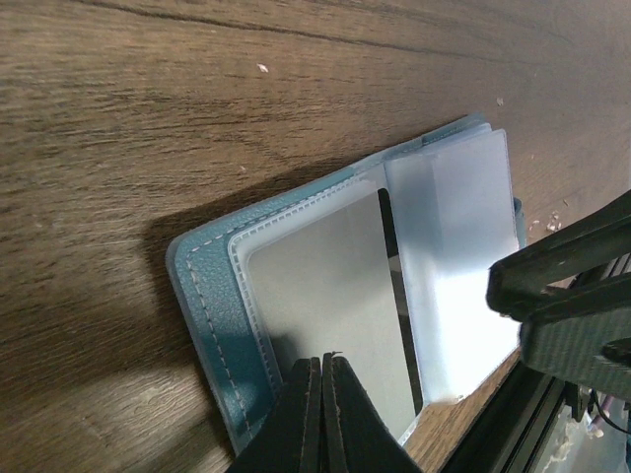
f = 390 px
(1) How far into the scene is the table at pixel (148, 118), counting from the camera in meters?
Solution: 0.075 m.
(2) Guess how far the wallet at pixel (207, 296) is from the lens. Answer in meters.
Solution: 0.080 m.
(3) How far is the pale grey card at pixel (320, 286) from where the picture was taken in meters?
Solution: 0.103 m.
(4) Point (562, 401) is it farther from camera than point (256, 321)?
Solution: Yes.
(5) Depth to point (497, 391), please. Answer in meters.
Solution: 0.232 m.
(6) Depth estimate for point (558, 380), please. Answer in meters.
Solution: 0.314 m.
